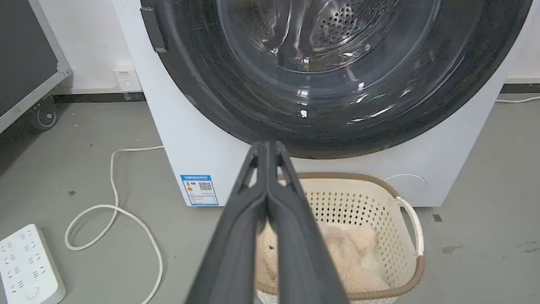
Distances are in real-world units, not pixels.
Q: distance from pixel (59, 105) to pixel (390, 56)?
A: 137 cm
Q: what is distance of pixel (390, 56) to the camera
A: 44 cm
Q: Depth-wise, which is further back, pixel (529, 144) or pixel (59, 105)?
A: pixel (59, 105)
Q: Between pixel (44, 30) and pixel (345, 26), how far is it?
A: 111 cm
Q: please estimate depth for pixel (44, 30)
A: 97 cm
